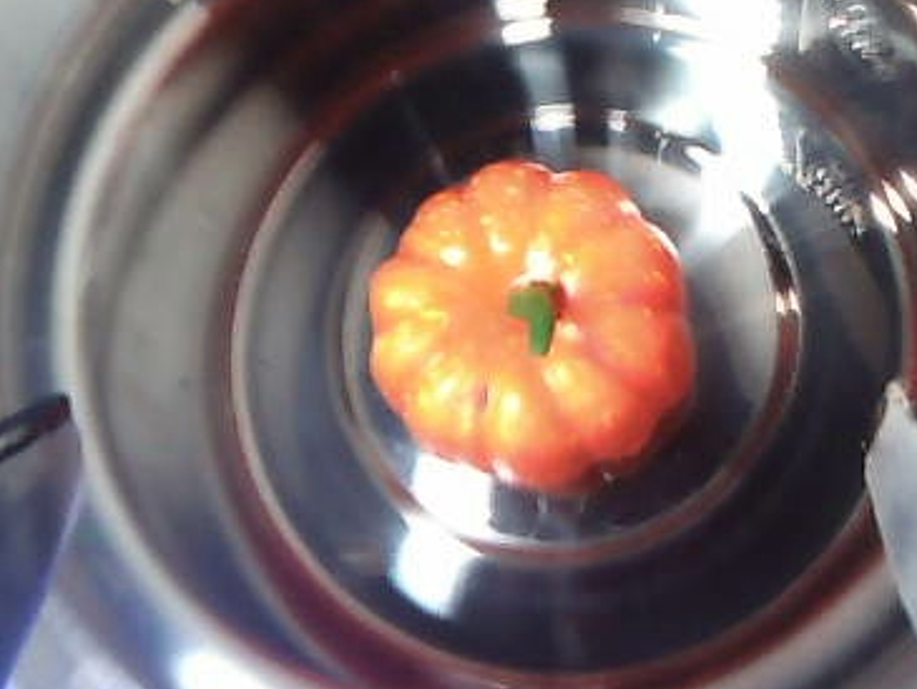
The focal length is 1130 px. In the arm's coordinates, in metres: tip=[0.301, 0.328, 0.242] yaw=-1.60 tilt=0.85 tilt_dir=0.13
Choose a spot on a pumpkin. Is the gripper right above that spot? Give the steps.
Pumpkin: at (533, 323)
Spot straight below the gripper: (595, 613)
Gap right in the image: about -0.008 m
Gap up in the image: about 0.056 m
Image right, in the arm's axes = (cos(yaw), sin(yaw)) = (cos(-1.60), sin(-1.60)) = (-0.029, -1.000)
Image up, in the arm's axes = (-sin(yaw), cos(yaw)) = (1.000, -0.029)
Move = gap right * image right + gap up * image up = -0.008 * (-0.029, -1.000) + 0.056 * (1.000, -0.029) = (0.056, 0.006) m
New position = tip + move = (0.301, 0.328) + (0.056, 0.006) = (0.357, 0.334) m
Length of the move = sqrt(0.056^2 + 0.006^2) = 0.056 m
Lined up (within 0.02 m)? 0.056 >= 0.02, so no
